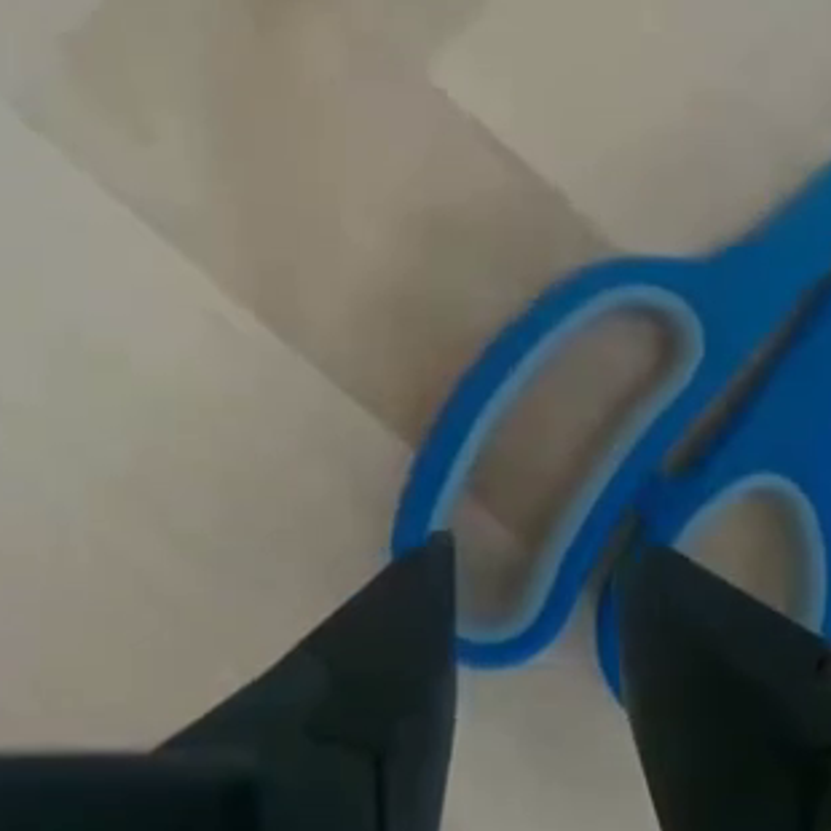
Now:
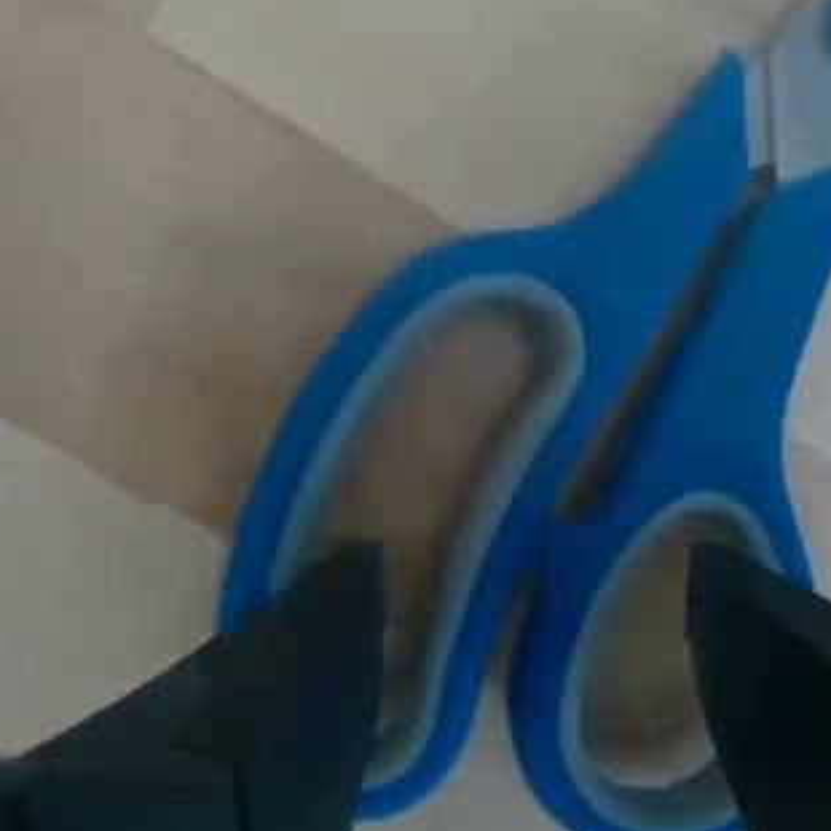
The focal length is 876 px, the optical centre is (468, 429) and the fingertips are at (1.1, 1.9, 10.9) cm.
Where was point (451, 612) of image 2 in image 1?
[563, 536]
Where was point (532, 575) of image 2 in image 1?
[636, 511]
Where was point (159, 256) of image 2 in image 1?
[402, 236]
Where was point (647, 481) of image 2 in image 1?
[731, 457]
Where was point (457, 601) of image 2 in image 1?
[569, 529]
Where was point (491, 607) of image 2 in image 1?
[600, 529]
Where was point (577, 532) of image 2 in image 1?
[673, 486]
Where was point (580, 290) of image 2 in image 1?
[707, 308]
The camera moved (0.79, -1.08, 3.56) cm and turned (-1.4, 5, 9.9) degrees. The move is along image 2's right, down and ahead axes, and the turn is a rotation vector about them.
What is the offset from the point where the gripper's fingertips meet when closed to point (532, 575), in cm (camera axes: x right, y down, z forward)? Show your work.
Match in image 1: (636, 511)
Lens distortion: small
Corrected for the turn = (636, 511) rotated by (1.4, -5, -9.9) degrees = (568, 465)
Shift in y = 465 - 575 = -110 px
Pixels from centre = 465 - 429 = 36 px
Depth = (focal length * move down - pixels from centre * move ahead) / shift = (876 * (-1.08) - 36 * 3.56) / (-110) = (-946.08 - 128.16) / (-110) = -1074.24 / (-110) = 9.8 cm
Right of the camera = (x - centre x) * depth / focal length = (532 - 468) * 9.8 / 876 = 0.7 cm
Down from the camera = (y - centre y) * depth / focal length = (575 - 429) * 9.8 / 876 = 1.6 cm
Offset = (right, down, depth) - fingertips = (0.7, 1.6, 9.8) - (1.1, 1.9, 10.9) = (-0.4, -0.3, -1.1) cm
Is that point where the fingertips would close? yes
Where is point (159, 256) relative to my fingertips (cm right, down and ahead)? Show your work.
Match in image 1: (402, 236)
Lens distortion: small
Corrected for the turn = (402, 236) rotated by (1.4, -5, -9.9) degrees = (289, 232)
Shift in x = 289 - 159 = 130 px
Pixels from centre = 289 - 468 = -179 px
Depth = (focal length * move right - pixels from centre * move ahead) / shift = (876 * 0.79 - (-179) * 3.56) / 130 = (692.04 - (-637.24)) / 130 = 1329.28 / 130 = 10.2 cm
Right of the camera = (x - centre x) * depth / focal length = (159 - 468) * 10.2 / 876 = -3.6 cm
Down from the camera = (y - centre y) * depth / focal length = (256 - 429) * 10.2 / 876 = -2.0 cm
Offset = (right, down, depth) - fingertips = (-3.6, -2.0, 10.2) - (1.1, 1.9, 10.9) = (-4.7, -3.9, -0.7) cm
Is that point where the fingertips would close? no
